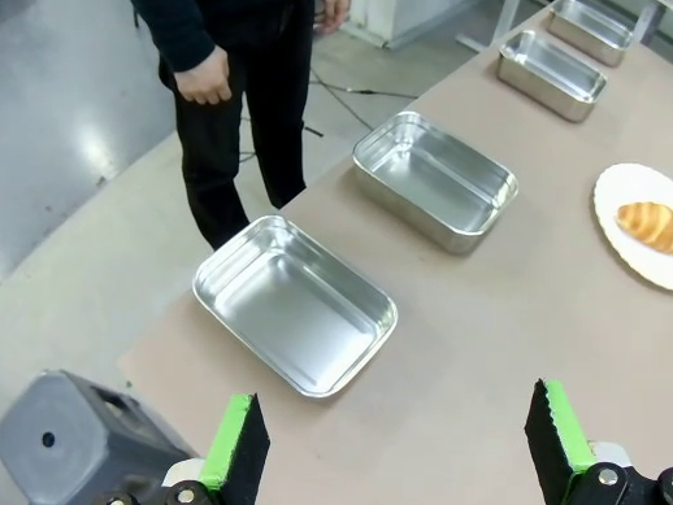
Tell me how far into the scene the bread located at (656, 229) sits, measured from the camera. 53.8 centimetres or so.
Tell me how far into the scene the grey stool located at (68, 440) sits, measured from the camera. 81.3 centimetres or so.
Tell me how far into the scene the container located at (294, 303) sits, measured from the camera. 51.1 centimetres or so.
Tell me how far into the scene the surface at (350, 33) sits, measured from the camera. 229.5 centimetres or so.
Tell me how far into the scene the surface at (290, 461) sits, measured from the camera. 41.9 centimetres or so.
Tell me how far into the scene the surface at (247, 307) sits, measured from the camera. 50.6 centimetres or so.
